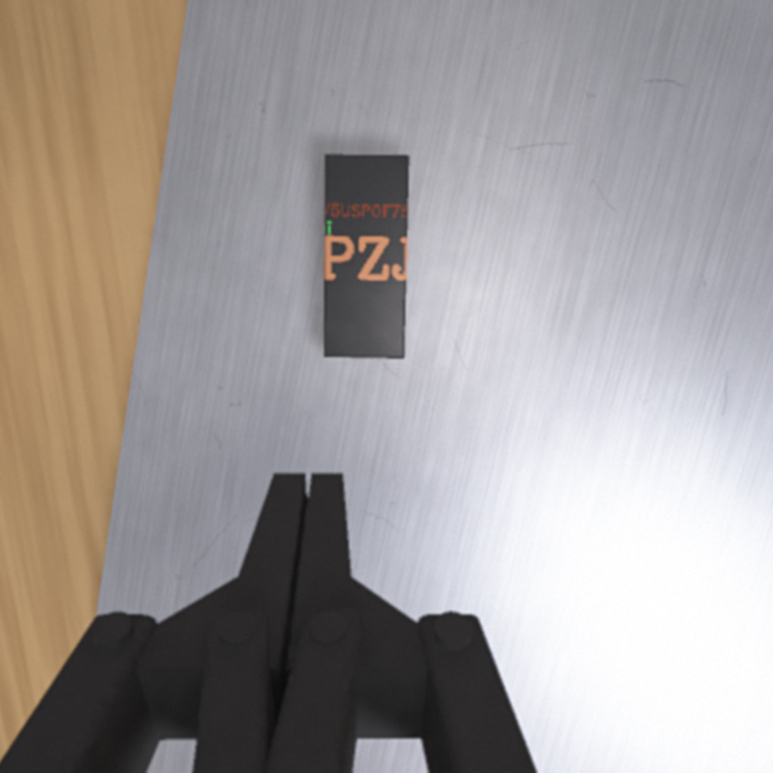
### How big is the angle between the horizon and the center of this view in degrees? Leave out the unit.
82

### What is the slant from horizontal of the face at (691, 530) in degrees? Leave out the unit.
0

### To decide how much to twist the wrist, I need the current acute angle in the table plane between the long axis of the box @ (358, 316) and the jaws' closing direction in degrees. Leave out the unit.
89

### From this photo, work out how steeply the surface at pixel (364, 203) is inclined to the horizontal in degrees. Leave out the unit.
0

